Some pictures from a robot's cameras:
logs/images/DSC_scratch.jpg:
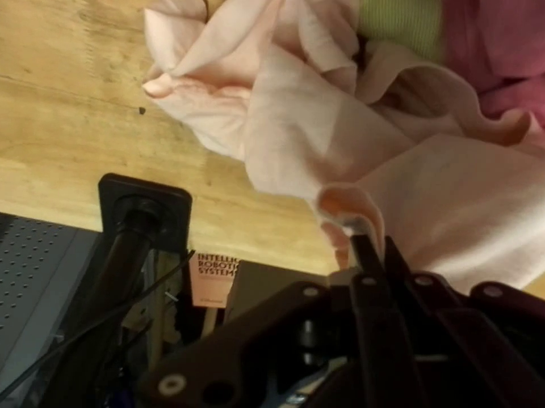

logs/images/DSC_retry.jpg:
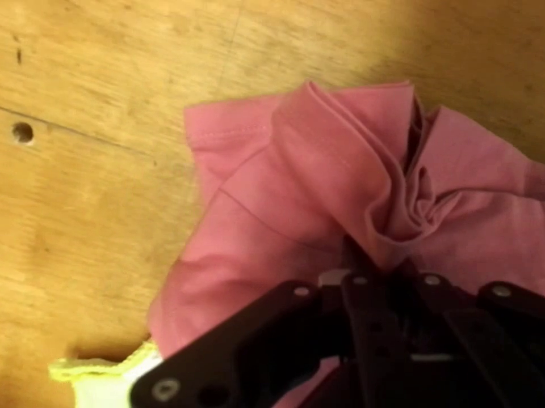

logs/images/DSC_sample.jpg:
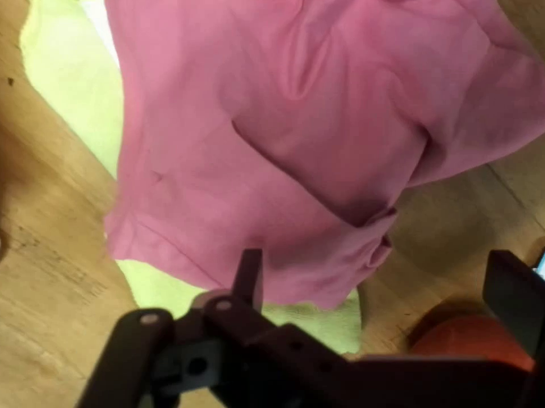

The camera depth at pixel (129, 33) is 19.6 cm.
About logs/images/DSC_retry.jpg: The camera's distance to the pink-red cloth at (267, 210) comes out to 17.8 cm.
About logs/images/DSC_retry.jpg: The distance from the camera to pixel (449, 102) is 18.6 cm.
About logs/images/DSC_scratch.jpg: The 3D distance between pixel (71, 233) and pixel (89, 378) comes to 91.2 cm.
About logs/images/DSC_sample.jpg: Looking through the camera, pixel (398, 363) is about 9.3 cm away.
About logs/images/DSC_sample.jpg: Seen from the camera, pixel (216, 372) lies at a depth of 11.6 cm.
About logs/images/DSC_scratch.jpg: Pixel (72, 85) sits 30.2 cm from the camera.
